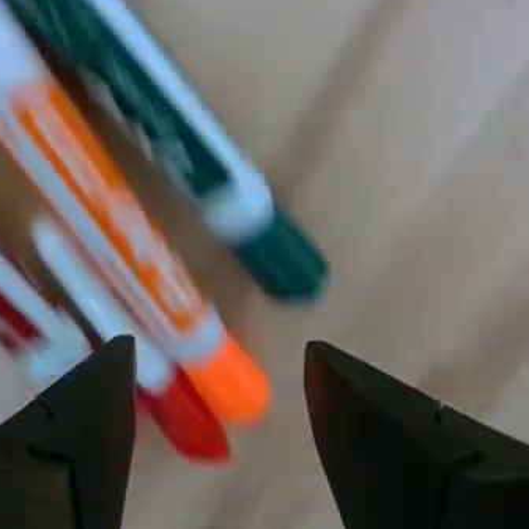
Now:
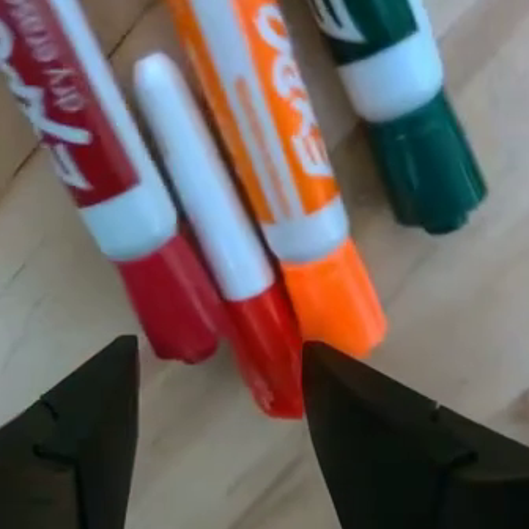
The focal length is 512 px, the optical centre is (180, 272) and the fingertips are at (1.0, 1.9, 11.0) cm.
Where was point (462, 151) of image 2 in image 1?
[300, 244]
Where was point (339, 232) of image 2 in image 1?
[217, 333]
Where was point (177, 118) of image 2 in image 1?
[73, 274]
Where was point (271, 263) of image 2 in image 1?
[172, 363]
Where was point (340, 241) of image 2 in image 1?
[220, 339]
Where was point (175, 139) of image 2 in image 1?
[75, 289]
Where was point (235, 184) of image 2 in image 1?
[129, 313]
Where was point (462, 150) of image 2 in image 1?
[300, 243]
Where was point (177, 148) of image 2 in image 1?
[78, 295]
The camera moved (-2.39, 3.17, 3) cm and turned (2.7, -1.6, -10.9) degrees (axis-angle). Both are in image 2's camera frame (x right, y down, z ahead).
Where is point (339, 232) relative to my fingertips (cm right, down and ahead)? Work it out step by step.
In image 1: (217, 333)
Lens distortion: small
Without the rotation = (217, 333) rotated by (-2.7, 1.6, 10.9) degrees = (217, 365)
Shift in y = 365 - 232 = 133 px
Pixels from centre = 365 - 272 = 93 px
Depth = (focal length * move down - pixels from centre * move ahead) / shift = (512 * 3.17 - 93 * 3) / 133 = (1623.04 - 279) / 133 = 1344.04 / 133 = 10.1 cm
Right of the camera = (x - centre x) * depth / focal length = (339 - 180) * 10.1 / 512 = 3.1 cm
Down from the camera = (y - centre y) * depth / focal length = (232 - 272) * 10.1 / 512 = -0.8 cm
Offset = (right, down, depth) - fingertips = (3.1, -0.8, 10.1) - (1.0, 1.9, 11.0) = (2.1, -2.7, -0.9) cm
Between the fingers? no
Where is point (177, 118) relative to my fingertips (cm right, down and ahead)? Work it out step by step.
In image 1: (73, 274)
Lens distortion: small
Without the rotation = (73, 274) rotated by (-2.7, 1.6, 10.9) degrees = (87, 279)
Shift in y = 279 - 118 = 161 px
Pixels from centre = 279 - 272 = 7 px
Depth = (focal length * move down - pixels from centre * move ahead) / shift = (512 * 3.17 - 7 * 3) / 161 = (1623.04 - 21) / 161 = 1602.04 / 161 = 10.0 cm
Right of the camera = (x - centre x) * depth / focal length = (177 - 180) * 10.0 / 512 = -0.1 cm
Down from the camera = (y - centre y) * depth / focal length = (118 - 272) * 10.0 / 512 = -3.0 cm
Offset = (right, down, depth) - fingertips = (-0.1, -3.0, 10.0) - (1.0, 1.9, 11.0) = (-1.1, -4.9, -1.0) cm
Between the fingers? no
